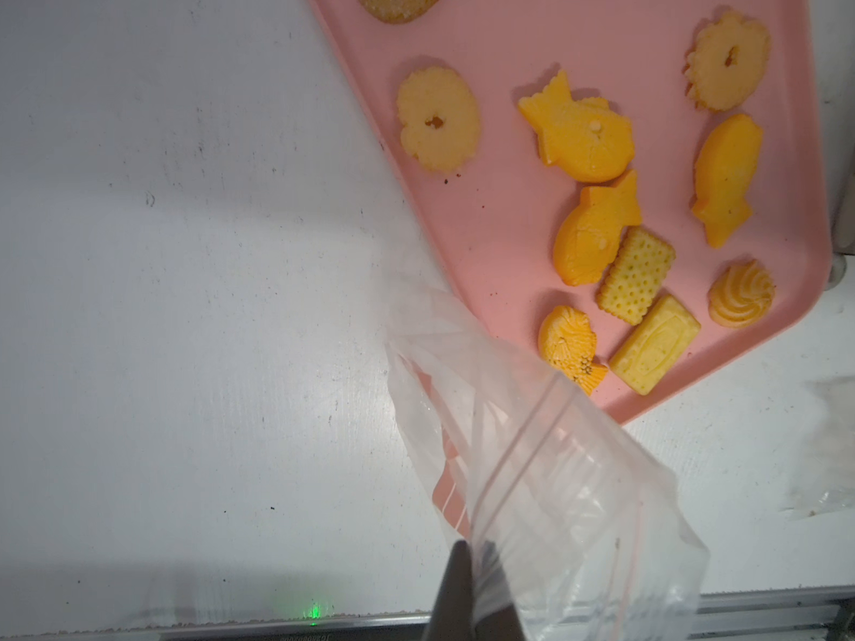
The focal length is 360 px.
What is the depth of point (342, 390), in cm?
22.0
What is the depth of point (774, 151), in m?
0.216
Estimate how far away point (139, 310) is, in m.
0.191
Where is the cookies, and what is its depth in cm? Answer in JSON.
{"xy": [587, 140], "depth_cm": 18.7}
